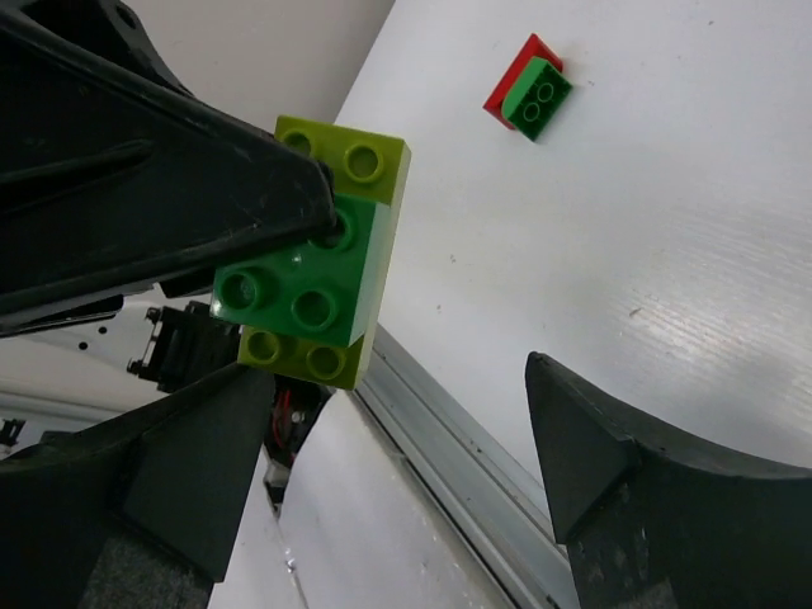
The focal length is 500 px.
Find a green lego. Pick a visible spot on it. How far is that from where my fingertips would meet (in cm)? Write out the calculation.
Where the fingertips would meet: at (397, 365), depth: about 14.9 cm
Green lego: at (537, 94), depth: about 35.4 cm
Ahead = object depth - fingertip depth = 35.4 - 14.9 = 20.5 cm
Right of the fingertips: about 9.2 cm
Down from the fingertips: about -16.6 cm
Total distance = sqrt(ahead^2 + right^2 + down^2) = sqrt(20.5^2 + 9.2^2 + (-16.6)^2) = 27.9 cm
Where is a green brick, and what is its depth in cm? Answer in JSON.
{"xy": [314, 291], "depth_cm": 10.1}
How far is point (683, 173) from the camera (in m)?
0.271
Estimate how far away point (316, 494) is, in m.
0.431
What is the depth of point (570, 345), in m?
0.291
